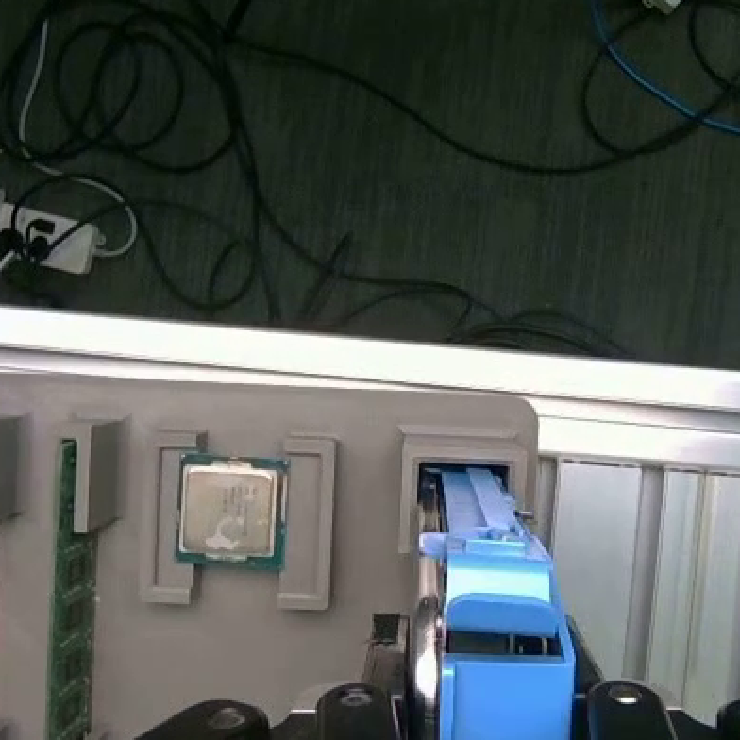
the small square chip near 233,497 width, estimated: 3.4 centimeters
